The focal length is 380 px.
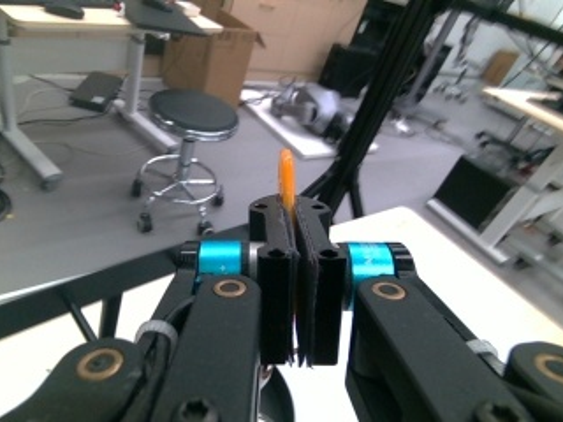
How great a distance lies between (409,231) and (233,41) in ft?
5.91

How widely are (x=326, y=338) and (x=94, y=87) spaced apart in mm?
2440

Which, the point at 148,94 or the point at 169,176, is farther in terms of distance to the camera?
the point at 148,94

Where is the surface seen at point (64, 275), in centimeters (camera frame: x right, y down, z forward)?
(-68.6, 20.3, 114.9)

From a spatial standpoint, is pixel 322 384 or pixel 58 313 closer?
pixel 58 313

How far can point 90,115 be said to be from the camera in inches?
76.59

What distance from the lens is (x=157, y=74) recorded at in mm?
2648

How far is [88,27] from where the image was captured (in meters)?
1.10

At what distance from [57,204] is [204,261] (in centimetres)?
152.2

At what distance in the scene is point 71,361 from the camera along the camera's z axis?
0.05 metres

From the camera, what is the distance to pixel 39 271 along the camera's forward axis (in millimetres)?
1129

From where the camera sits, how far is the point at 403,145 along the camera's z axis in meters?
3.06

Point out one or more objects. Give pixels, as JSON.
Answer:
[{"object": "orange tag", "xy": [285, 176]}]

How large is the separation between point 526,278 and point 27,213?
2273 millimetres

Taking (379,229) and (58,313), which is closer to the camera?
(58,313)

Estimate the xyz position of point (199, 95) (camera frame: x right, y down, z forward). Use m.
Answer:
(-0.315, -0.442, 1.442)

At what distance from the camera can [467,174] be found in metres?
2.15

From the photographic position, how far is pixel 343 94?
11.487 ft
